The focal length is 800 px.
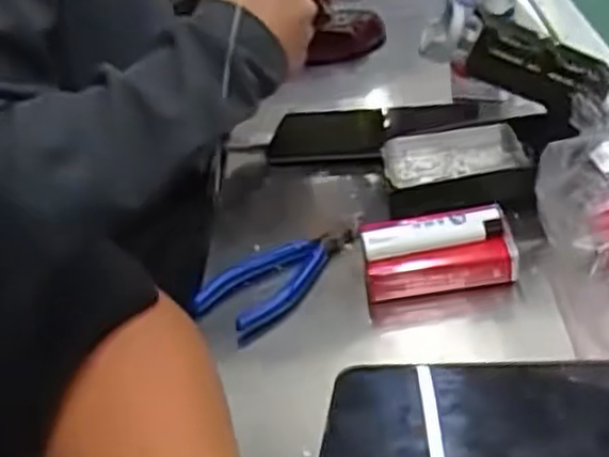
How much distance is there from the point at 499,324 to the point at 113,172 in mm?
261

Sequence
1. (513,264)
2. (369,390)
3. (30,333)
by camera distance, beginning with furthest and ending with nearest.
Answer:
(513,264) > (369,390) > (30,333)

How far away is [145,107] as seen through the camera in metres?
0.549

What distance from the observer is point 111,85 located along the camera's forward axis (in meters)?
0.560

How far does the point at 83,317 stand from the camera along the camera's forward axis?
342mm

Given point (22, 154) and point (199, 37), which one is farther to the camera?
point (199, 37)

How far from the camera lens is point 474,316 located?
18.32 inches

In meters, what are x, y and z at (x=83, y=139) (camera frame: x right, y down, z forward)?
(-0.140, -0.056, 0.544)

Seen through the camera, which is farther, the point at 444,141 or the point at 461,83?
the point at 461,83

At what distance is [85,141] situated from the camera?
1.779 ft

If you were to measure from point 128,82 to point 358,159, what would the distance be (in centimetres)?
16.9

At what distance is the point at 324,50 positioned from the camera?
793 mm

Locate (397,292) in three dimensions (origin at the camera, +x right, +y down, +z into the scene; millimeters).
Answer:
(54, 37, 459)

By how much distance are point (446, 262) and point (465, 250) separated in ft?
0.043

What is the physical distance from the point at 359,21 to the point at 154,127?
0.355 m

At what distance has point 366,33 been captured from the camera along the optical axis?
0.804m

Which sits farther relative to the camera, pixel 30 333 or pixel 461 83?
pixel 461 83

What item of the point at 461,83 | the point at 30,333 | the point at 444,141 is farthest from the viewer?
the point at 461,83

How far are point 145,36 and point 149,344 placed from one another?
30.3 centimetres

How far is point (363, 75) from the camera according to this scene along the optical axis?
0.790 m

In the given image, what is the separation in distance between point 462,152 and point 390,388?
249mm

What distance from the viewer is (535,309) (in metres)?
0.457

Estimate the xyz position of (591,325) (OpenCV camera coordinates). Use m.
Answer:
(0.143, 0.047, 0.383)
